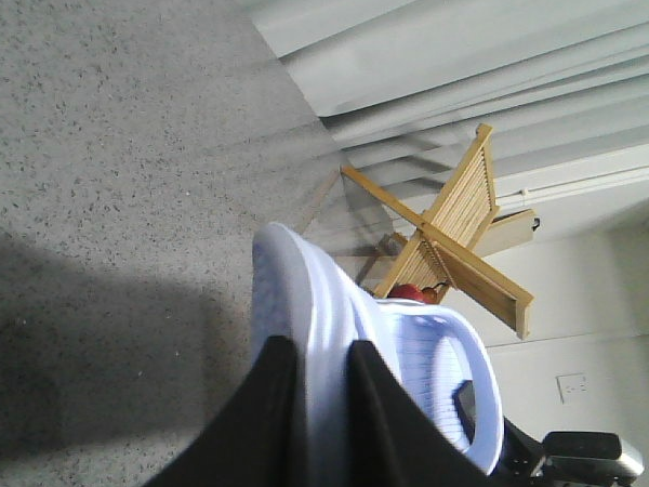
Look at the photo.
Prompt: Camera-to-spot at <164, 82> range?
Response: About 43.8 cm.

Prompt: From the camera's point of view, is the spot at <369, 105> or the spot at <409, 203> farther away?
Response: The spot at <409, 203>.

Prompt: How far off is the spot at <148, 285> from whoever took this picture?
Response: About 36.8 cm.

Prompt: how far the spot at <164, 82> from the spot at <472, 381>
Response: About 32.9 cm.

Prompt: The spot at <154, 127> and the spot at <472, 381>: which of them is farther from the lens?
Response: The spot at <154, 127>.

